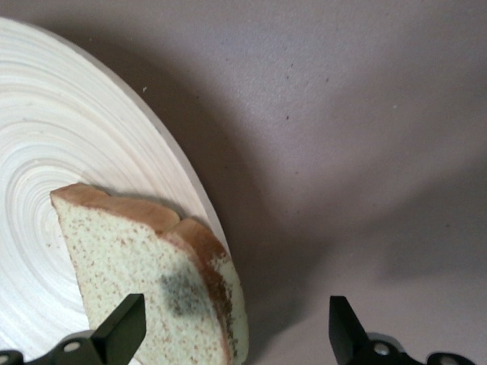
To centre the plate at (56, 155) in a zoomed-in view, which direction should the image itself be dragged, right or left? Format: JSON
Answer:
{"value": "right"}
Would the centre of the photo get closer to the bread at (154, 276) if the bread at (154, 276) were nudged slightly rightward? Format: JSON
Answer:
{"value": "yes"}
